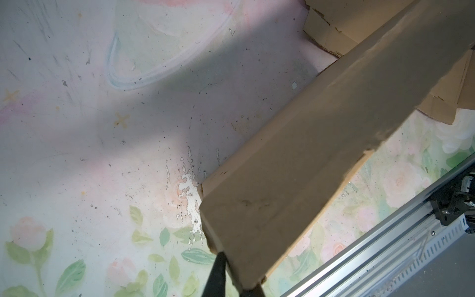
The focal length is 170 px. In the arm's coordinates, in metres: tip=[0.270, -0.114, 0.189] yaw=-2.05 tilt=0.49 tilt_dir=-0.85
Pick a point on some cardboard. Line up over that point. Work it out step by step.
Cardboard: at (342, 22)
Going straight down, the gripper lands at: (207, 193)
Gap right in the picture ≈ 0.242 m
Gap up in the picture ≈ 0.288 m
Picture right, in the arm's axes = (cos(yaw), sin(yaw)) = (cos(-2.05), sin(-2.05)) = (-0.461, -0.887)
Picture up, in the arm's axes = (-sin(yaw), cos(yaw)) = (0.887, -0.461)
Move = gap right × picture right + gap up × picture up = 0.242 × (-0.461, -0.887) + 0.288 × (0.887, -0.461) = (0.144, -0.347) m
New position = tip + move = (0.270, -0.114) + (0.144, -0.347) = (0.414, -0.461) m
Length of the move = √(0.144² + (-0.347)²) = 0.376 m
Lined up to begin with (within 0.02 m)? 0.376 ≥ 0.02, so no
